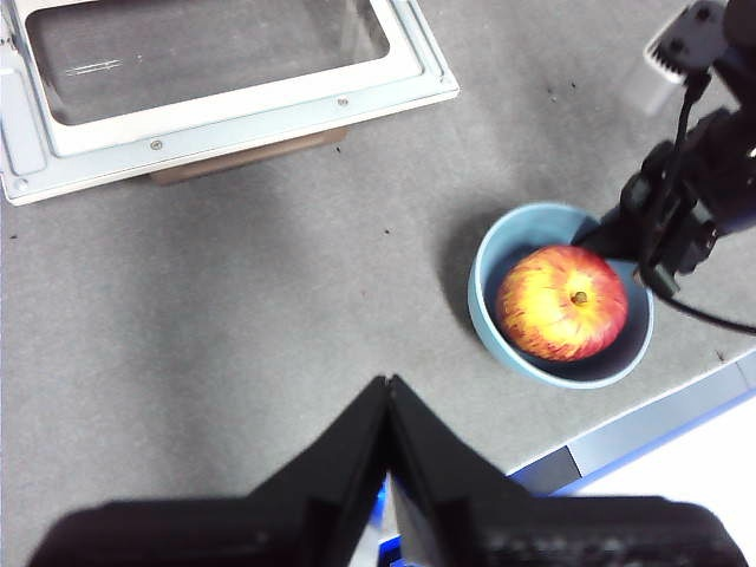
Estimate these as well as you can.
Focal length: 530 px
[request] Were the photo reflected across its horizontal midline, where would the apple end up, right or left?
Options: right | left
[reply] right
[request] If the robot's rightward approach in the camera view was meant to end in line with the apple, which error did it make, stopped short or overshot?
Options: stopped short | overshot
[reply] stopped short
